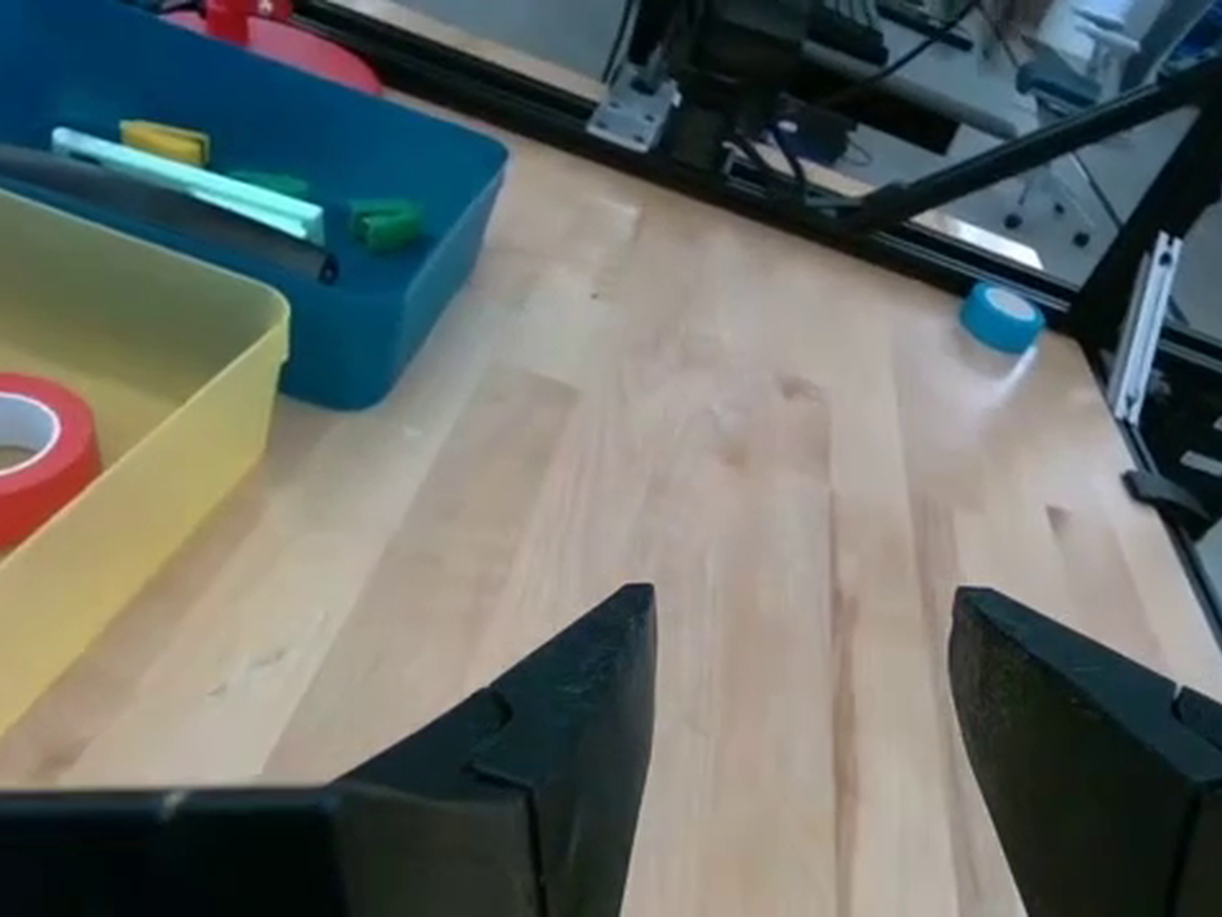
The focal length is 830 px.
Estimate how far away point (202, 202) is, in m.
0.356
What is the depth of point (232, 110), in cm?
44.9
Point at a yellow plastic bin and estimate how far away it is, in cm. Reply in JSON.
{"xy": [39, 294], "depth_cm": 31.6}
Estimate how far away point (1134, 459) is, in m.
0.573
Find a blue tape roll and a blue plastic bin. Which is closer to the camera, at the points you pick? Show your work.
Blue tape roll: at (1001, 319), depth ~ 62.4 cm
Blue plastic bin: at (21, 67), depth ~ 41.7 cm
Compare the depths: 41.7 < 62.4
Closer: blue plastic bin
